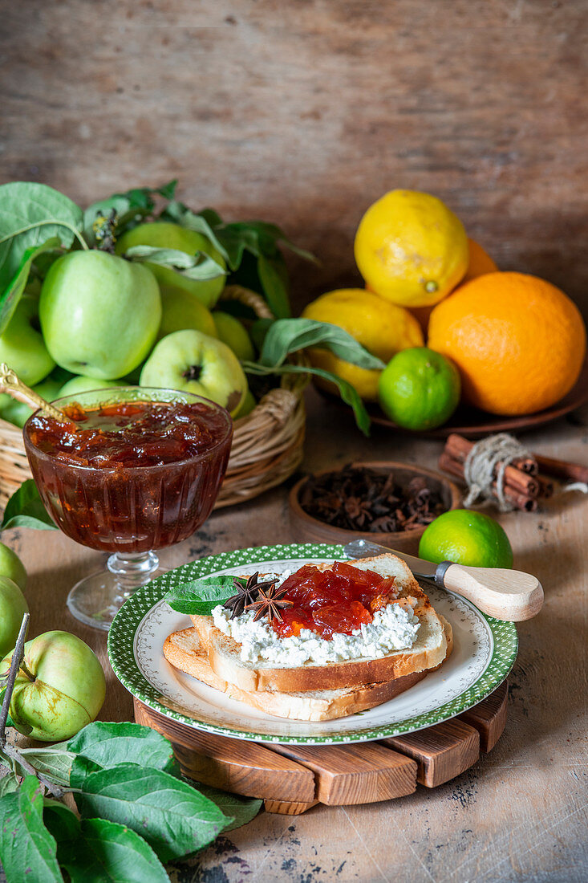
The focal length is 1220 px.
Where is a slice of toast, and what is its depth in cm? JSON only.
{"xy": [288, 702], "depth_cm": 55.6}
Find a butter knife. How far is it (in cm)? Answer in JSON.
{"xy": [470, 582], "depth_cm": 61.5}
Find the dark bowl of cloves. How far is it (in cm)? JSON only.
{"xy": [371, 503], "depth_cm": 78.1}
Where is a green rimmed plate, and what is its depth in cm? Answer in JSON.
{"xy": [249, 723], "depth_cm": 55.3}
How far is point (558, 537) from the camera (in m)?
0.800
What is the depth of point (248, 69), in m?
1.072
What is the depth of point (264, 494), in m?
0.881
